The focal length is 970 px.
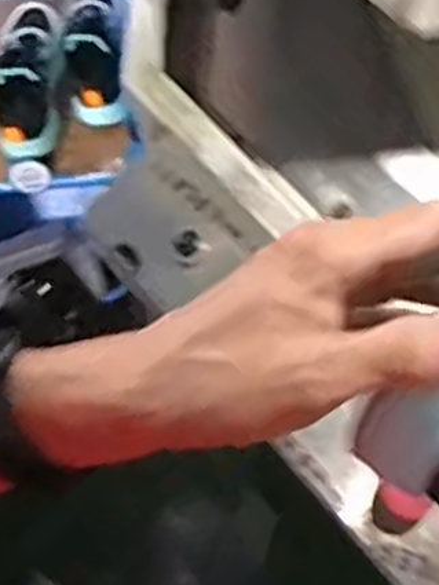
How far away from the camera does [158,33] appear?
0.80 meters

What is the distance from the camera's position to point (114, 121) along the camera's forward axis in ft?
3.79

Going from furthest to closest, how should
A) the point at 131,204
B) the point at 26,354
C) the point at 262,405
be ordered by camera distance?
1. the point at 131,204
2. the point at 26,354
3. the point at 262,405

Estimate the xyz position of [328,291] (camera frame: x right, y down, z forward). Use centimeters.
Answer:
(3.7, -0.1, 32.8)

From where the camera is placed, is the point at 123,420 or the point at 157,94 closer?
the point at 123,420

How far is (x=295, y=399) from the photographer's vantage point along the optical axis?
30.9 cm

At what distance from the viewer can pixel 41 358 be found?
1.122ft

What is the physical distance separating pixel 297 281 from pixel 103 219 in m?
0.47

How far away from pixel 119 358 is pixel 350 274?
3.28 inches

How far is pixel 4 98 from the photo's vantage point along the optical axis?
1.12 meters

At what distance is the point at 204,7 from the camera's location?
0.92 metres

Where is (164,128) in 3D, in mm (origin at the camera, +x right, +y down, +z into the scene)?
(-45, -135, 791)

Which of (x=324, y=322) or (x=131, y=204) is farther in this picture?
(x=131, y=204)

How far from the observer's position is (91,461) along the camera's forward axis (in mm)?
348

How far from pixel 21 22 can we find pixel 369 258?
0.96 metres

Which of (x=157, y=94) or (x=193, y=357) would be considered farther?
(x=157, y=94)

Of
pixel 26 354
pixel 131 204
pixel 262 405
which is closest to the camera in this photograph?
pixel 262 405

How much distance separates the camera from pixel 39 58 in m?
1.12

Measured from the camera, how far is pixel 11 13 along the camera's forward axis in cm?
120.7

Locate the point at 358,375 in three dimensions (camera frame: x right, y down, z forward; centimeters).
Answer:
(4.4, 2.6, 30.9)

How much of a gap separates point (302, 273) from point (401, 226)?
3.9 cm

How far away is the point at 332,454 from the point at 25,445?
0.39 m

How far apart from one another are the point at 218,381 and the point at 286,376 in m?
0.02
